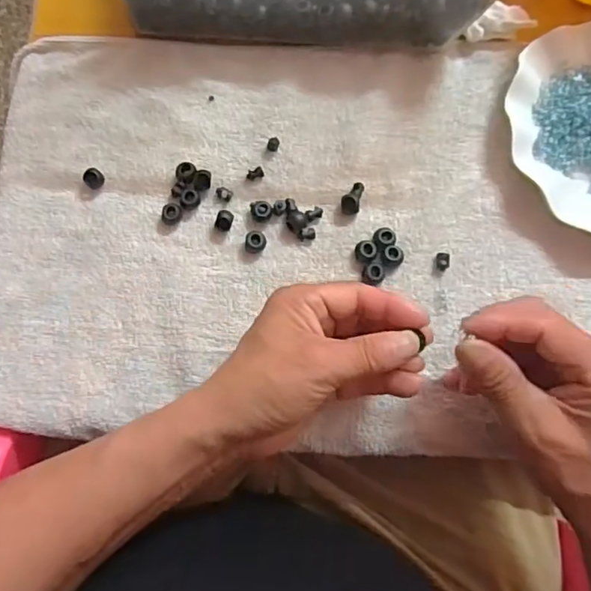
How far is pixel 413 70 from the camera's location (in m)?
0.438

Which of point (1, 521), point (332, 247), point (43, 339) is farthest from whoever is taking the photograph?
point (332, 247)

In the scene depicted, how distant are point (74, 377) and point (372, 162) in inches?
10.47

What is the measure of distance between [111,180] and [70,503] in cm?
22.0

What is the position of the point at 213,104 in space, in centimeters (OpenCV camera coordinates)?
(-6.7, -15.0, 40.9)

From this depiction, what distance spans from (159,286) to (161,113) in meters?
0.138

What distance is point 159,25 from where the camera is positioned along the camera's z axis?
0.382m

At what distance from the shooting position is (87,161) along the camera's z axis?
0.385m

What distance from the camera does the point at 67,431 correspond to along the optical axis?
13.85 inches

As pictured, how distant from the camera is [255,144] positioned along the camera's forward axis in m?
0.409

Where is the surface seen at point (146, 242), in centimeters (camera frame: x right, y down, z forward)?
(-11.1, -3.9, 38.2)

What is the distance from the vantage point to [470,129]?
43.4 cm

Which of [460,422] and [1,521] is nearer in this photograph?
[1,521]

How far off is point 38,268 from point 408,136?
11.63 inches

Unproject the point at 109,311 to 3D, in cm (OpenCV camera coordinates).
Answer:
(-13.3, 1.1, 36.9)

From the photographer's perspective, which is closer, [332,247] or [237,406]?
[237,406]

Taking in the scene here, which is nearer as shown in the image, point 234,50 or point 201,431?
point 201,431

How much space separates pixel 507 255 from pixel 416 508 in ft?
0.627

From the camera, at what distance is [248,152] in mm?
407

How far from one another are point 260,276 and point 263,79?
160 mm

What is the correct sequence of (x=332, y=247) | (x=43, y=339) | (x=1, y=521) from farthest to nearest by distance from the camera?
(x=332, y=247)
(x=43, y=339)
(x=1, y=521)

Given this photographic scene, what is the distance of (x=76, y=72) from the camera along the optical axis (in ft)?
1.300

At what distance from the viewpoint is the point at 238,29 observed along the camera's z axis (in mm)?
393
